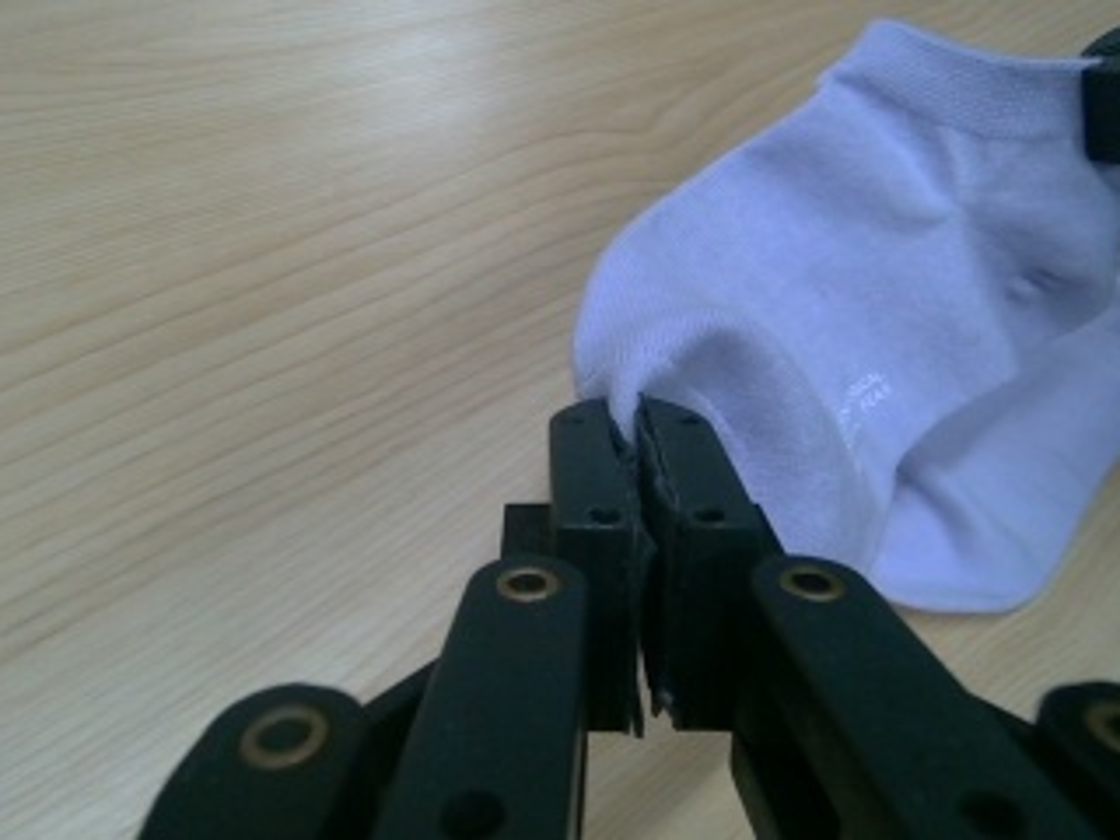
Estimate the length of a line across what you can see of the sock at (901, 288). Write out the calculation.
Physical span ≈ 7.8 cm
Edges: (747, 148), (1003, 380)
Span in pixels = √((1003 - 747)² + (380 - 148)²) = 345 px
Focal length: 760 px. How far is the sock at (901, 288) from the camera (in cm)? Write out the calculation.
Depth = focal length · physical span / span in pixels = 760 · 7.8 / 345 = 17.2 cm
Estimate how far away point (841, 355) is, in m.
0.16
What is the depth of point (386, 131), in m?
0.25
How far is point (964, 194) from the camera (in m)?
0.17
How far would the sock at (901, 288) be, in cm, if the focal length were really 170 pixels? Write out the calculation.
Depth = focal length · physical span / span in pixels = 170 · 7.8 / 345 = 3.8 cm
